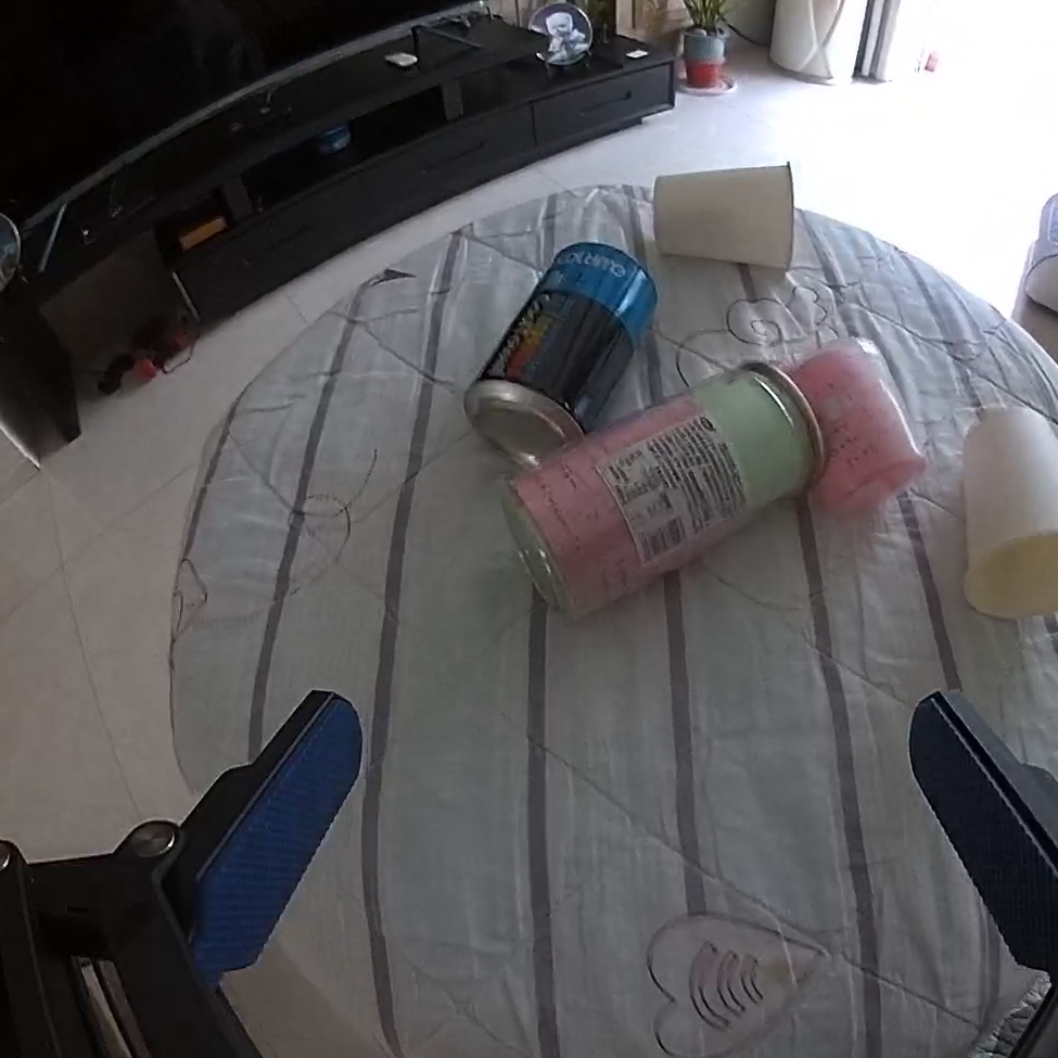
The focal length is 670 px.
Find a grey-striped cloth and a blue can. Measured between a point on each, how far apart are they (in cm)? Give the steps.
Grey-striped cloth: at (636, 869), depth ≈ 23.6 cm
Blue can: at (551, 374), depth ≈ 29.6 cm
Gap across the image ≈ 20.6 cm
Depth gap = 29.6 - 23.6 = 6.0 cm
Distance = √(gap across the image² + depth gap²) = √(20.6² + 6.0²) = 21.5 cm
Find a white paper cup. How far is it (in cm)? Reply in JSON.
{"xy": [1034, 550], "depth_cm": 25.3}
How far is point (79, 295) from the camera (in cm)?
131.2
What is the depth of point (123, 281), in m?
1.38
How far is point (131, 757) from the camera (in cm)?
89.0
